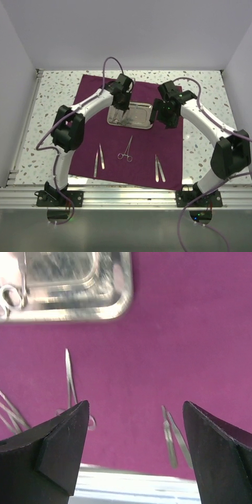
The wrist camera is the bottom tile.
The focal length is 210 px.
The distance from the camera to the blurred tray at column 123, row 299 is 0.225 metres.
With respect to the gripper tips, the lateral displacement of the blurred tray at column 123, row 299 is 0.014 metres to the left.
